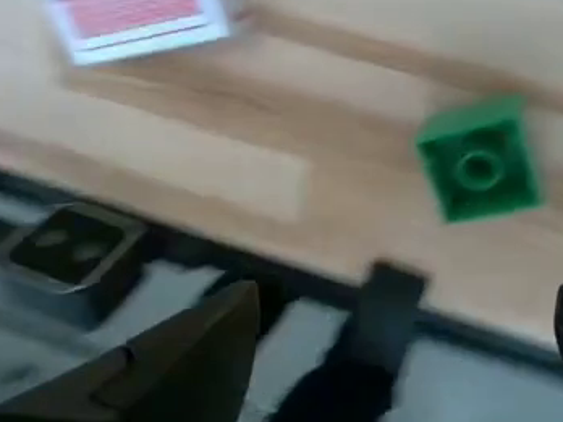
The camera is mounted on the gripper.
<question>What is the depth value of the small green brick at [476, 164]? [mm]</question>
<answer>About 161 millimetres</answer>
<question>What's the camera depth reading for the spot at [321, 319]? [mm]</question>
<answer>About 247 millimetres</answer>
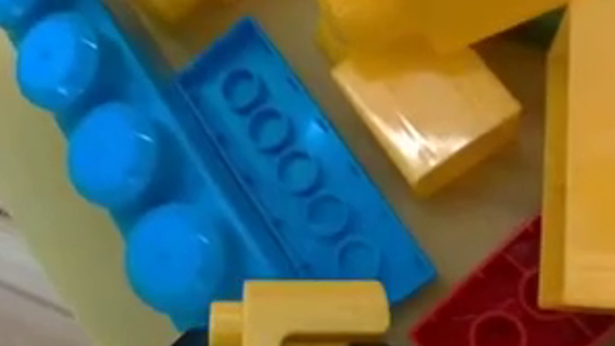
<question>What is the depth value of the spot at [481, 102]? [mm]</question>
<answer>About 173 millimetres</answer>
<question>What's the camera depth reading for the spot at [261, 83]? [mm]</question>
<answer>About 208 millimetres</answer>
